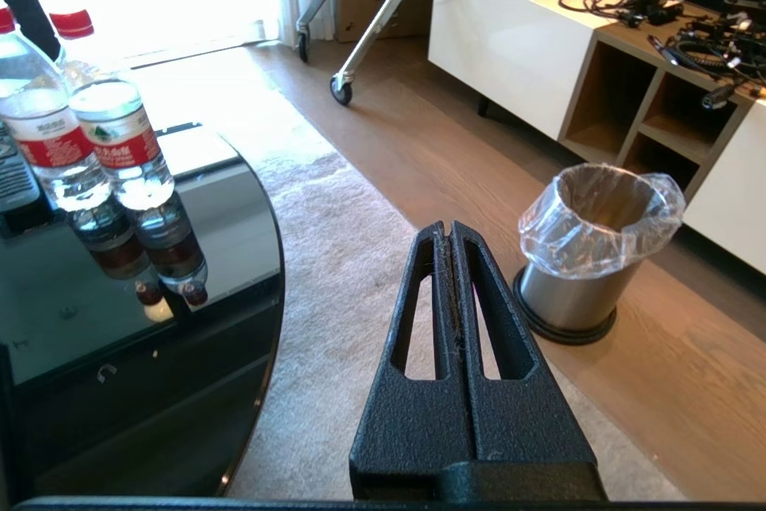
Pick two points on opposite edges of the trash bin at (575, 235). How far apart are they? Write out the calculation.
Physical span ≈ 22.3 cm
Edges: (531, 205), (633, 275)
Span in the image = √((633 - 531)² + (275 - 205)²) = 124 px
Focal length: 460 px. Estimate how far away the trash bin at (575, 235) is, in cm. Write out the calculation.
Depth = focal length × physical span / span in the image = 460 × 22.3 / 124 = 82.7 cm
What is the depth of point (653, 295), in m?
1.077
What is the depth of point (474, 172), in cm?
137.8
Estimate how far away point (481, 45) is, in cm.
140.9
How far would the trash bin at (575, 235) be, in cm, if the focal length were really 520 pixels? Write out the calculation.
Depth = focal length × physical span / span in the image = 520 × 22.3 / 124 = 93.5 cm
